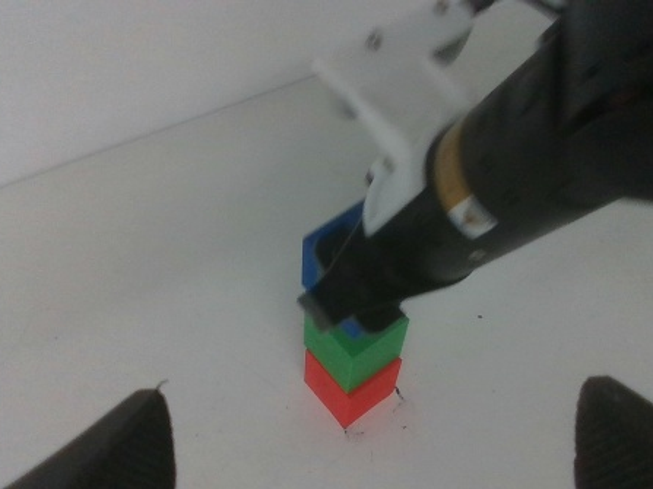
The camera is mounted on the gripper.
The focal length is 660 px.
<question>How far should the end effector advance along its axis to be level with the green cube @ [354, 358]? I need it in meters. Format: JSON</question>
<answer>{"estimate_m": 0.265}</answer>
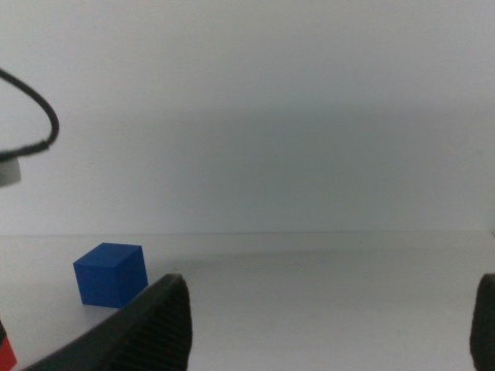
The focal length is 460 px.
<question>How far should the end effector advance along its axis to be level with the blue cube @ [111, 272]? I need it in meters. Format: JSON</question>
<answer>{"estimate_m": 0.318}</answer>
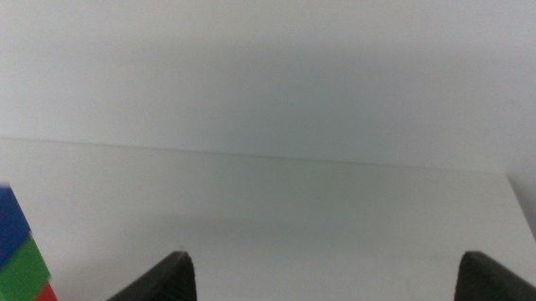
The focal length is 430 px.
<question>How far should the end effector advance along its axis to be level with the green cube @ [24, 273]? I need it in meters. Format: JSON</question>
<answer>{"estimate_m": 0.189}</answer>
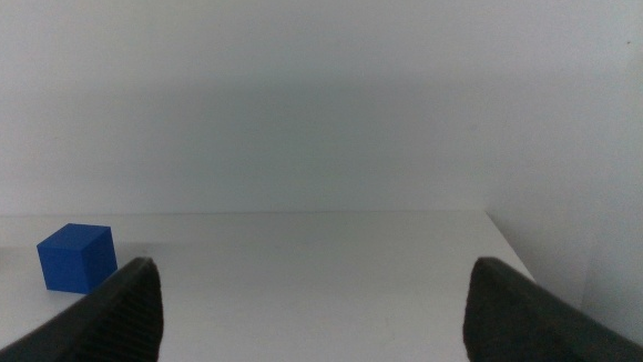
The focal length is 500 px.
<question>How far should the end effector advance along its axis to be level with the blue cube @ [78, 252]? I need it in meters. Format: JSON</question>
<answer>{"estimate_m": 0.320}</answer>
